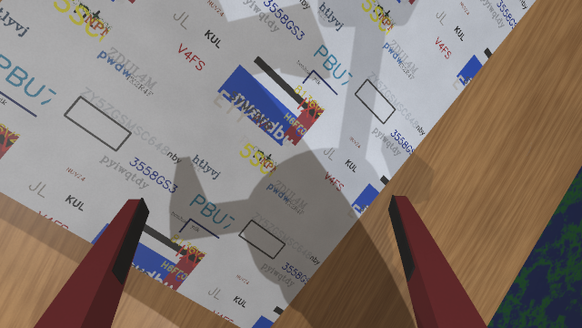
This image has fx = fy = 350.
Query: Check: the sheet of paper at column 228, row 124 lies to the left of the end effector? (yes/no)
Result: yes
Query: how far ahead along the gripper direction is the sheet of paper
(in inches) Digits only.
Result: 2.3
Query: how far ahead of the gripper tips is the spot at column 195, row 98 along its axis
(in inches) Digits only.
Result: 2.4
